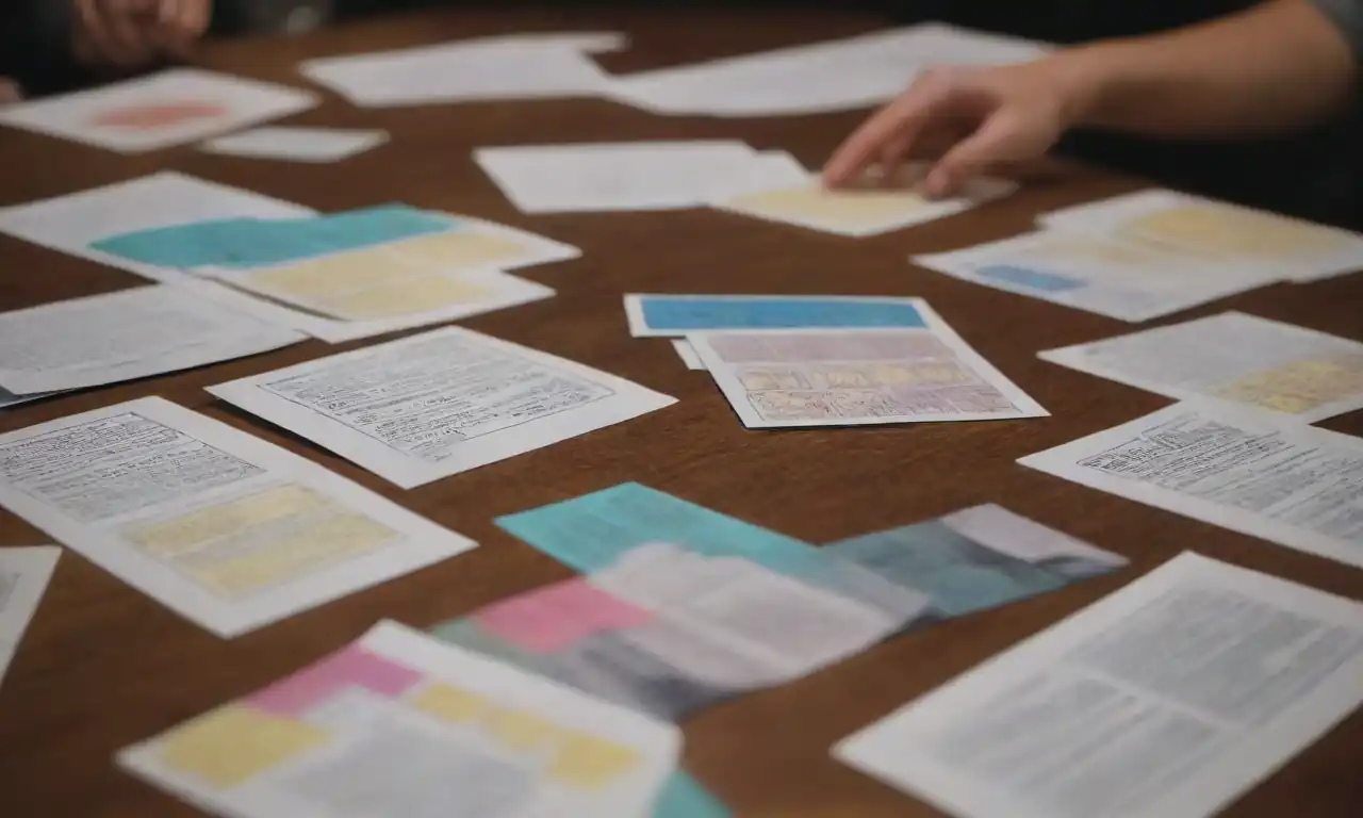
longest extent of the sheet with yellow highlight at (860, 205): 0.7 feet
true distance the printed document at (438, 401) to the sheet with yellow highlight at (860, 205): 1.5 feet
